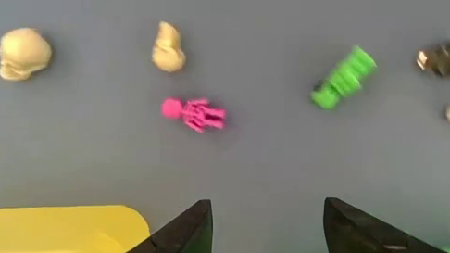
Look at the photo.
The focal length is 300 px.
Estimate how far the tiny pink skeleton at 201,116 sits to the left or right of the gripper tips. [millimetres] 31 millimetres left
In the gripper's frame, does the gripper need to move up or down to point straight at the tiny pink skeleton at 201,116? up
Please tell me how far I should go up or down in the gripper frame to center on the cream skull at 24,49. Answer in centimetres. 5.8 centimetres up
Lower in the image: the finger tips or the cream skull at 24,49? the finger tips
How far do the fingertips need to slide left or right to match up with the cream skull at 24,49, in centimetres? 12.4 centimetres left
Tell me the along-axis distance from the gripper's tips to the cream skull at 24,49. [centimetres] 7.4 centimetres
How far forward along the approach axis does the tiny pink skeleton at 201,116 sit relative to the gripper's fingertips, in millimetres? 73 millimetres
